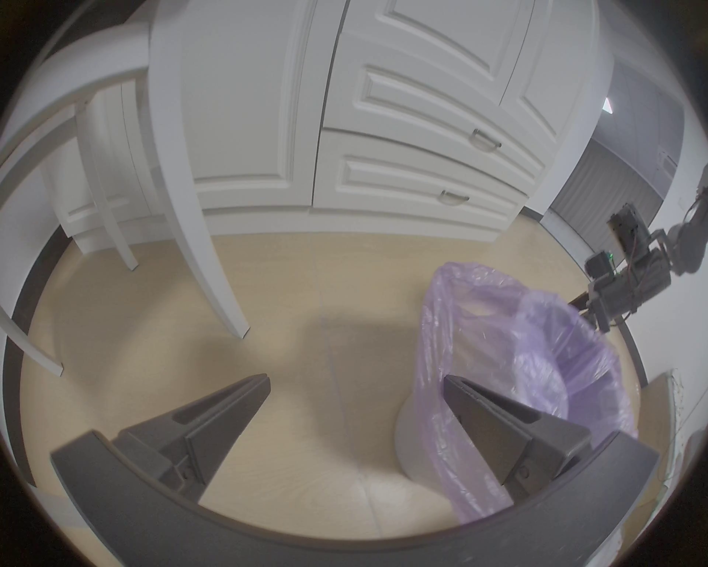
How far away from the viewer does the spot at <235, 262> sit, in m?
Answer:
Approximately 0.389 metres
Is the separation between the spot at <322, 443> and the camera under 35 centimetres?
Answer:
Yep
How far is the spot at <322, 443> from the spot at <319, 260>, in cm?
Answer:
Approximately 36.2 centimetres
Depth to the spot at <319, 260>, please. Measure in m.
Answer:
Approximately 0.445 metres
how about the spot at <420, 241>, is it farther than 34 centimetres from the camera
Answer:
Yep
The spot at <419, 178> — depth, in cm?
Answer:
Approximately 43.1 centimetres
